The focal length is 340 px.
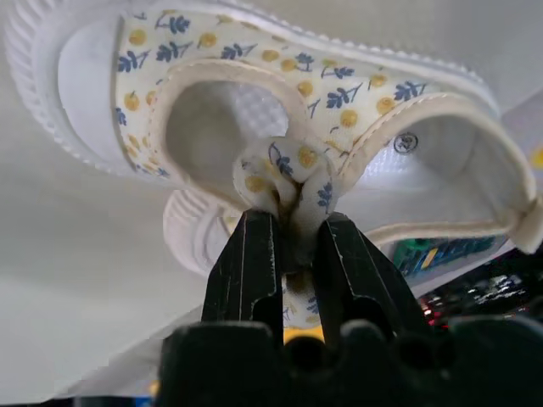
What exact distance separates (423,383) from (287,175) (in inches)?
2.13

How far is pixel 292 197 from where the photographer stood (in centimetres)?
8.8

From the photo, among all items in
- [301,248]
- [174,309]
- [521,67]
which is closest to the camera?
[301,248]

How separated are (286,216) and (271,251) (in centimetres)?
1.9

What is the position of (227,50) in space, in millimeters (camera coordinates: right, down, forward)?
(-13, -49, 106)

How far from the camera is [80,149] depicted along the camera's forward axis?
0.149m

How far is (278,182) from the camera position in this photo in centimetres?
8.8

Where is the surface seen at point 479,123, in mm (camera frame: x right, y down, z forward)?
(67, -25, 104)

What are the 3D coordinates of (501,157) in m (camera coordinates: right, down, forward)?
(0.080, -0.016, 0.113)

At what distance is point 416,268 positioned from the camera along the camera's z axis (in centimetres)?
35.8

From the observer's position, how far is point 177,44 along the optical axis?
109 mm

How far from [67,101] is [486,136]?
0.502ft

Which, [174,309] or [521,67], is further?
[174,309]

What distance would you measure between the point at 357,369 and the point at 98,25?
12.7 centimetres

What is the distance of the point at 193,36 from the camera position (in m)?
0.109

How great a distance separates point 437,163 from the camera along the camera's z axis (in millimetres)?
148

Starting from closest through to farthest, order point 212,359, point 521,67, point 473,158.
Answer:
point 212,359 < point 473,158 < point 521,67

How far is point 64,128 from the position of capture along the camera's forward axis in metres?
0.138

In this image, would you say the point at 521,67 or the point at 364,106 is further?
the point at 521,67

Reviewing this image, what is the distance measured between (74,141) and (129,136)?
36 millimetres

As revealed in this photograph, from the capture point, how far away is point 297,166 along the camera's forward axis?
86mm

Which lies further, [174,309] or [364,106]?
[174,309]

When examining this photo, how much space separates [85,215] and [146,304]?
0.409 feet
